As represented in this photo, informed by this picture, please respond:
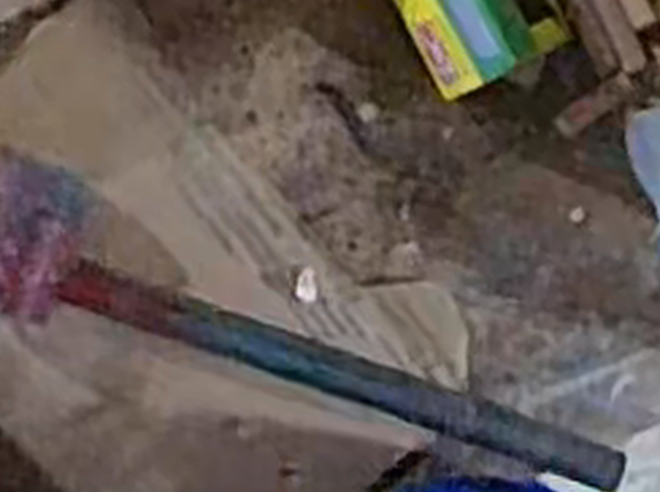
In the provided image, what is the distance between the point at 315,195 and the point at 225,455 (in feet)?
0.43

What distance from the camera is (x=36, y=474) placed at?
723 millimetres

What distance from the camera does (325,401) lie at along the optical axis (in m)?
0.73

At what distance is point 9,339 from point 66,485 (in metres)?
0.07

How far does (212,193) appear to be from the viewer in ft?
2.39

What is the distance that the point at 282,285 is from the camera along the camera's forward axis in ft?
2.39

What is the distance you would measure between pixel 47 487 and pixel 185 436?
0.231 feet

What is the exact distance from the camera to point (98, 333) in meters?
0.72

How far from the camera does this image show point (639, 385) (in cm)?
74.6

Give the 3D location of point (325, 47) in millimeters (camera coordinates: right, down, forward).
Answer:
(-2, -93, 728)

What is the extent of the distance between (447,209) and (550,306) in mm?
68

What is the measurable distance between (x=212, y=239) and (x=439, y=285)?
11.0cm

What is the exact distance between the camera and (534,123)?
733mm

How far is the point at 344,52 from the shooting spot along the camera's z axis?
0.73m

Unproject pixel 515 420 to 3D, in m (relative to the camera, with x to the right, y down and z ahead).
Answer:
(0.088, 0.083, 0.737)

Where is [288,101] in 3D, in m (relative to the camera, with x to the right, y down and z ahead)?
(-0.020, -0.068, 0.730)

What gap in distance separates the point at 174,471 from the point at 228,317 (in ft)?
0.26

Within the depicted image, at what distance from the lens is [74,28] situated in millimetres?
719
